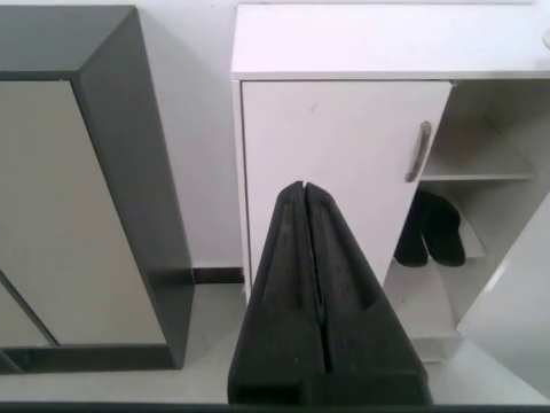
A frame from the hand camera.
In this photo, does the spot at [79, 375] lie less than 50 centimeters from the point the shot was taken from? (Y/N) N
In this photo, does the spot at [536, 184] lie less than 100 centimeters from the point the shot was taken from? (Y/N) Y
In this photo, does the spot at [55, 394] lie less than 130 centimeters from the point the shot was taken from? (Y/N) Y
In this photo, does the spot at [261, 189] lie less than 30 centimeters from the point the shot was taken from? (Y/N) N
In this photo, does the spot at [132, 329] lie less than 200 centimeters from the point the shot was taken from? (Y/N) Y
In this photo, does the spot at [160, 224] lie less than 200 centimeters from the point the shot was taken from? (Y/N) Y
